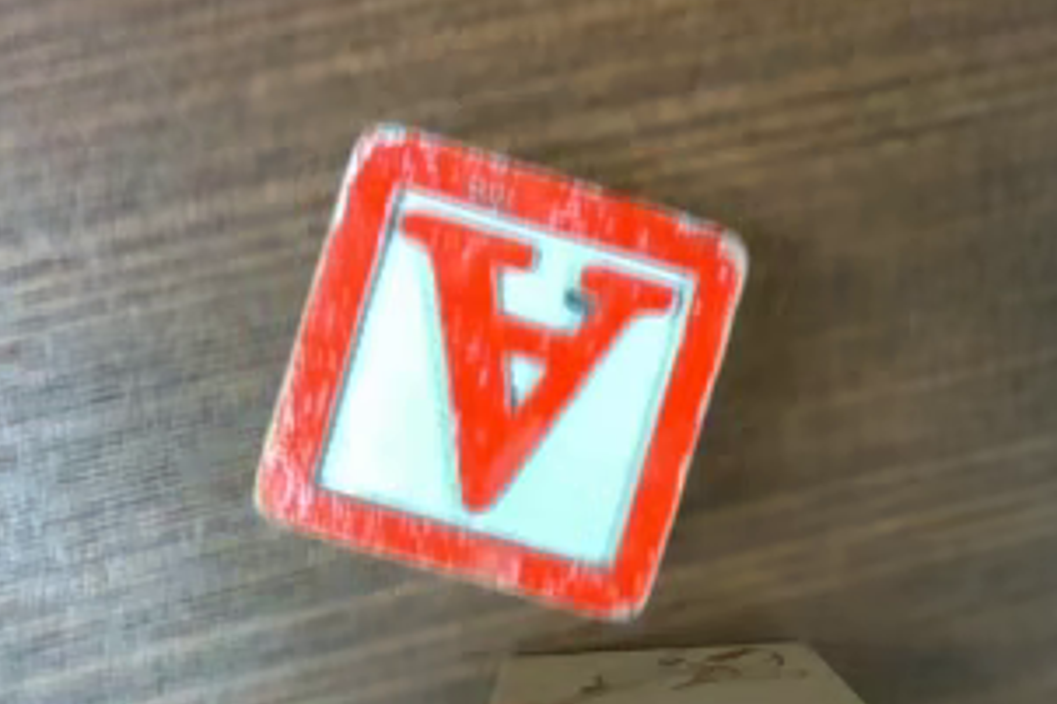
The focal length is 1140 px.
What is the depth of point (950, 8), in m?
0.116
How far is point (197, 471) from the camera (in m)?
0.111
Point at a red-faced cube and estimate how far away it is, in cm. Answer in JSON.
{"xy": [519, 313], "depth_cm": 8.2}
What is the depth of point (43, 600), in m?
0.111
